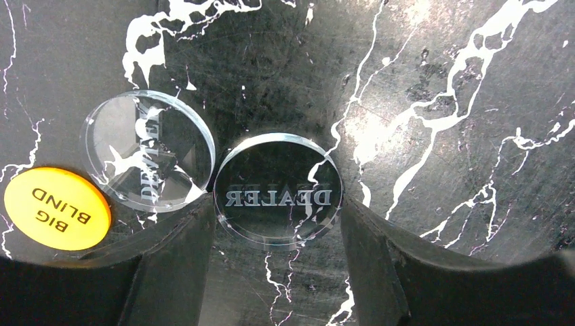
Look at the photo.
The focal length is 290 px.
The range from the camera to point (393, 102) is 0.13 meters.
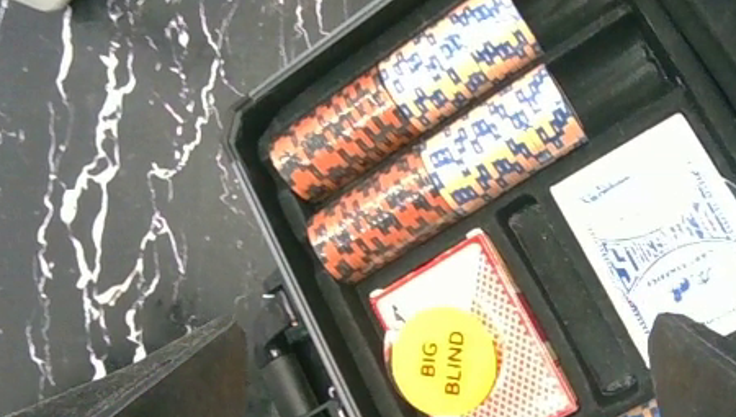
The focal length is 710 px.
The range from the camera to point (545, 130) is 0.30 meters.
